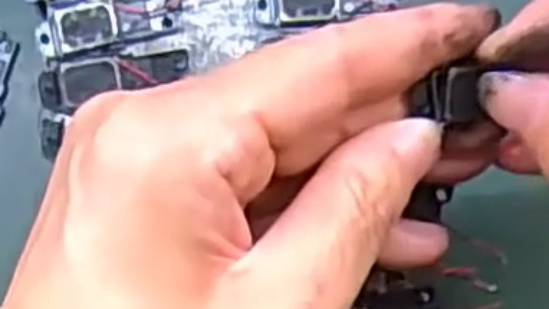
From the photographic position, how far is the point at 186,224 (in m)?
0.180

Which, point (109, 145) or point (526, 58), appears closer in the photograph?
point (109, 145)

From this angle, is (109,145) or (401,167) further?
(401,167)

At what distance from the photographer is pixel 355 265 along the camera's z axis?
0.199 metres

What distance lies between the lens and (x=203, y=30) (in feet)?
0.882

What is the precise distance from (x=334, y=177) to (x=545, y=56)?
4.8 centimetres

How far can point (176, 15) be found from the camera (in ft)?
0.882

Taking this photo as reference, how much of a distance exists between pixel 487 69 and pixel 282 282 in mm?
65

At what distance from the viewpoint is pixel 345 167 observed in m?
0.207

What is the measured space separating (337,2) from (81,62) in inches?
2.76

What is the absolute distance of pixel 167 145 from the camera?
0.178m

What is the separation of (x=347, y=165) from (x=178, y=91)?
1.68 inches

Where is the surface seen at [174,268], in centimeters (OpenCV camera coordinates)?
(-1.9, 2.1, 18.1)

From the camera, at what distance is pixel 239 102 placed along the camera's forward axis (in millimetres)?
185

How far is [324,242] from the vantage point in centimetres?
19.7

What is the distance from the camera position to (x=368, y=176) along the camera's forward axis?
208 millimetres

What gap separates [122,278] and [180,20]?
0.108 meters

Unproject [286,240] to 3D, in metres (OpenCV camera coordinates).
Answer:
(0.002, 0.017, 0.196)

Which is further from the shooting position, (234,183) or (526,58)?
(526,58)

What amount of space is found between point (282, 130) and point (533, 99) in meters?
0.056

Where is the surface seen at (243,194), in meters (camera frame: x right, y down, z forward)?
(-0.006, 0.008, 0.189)
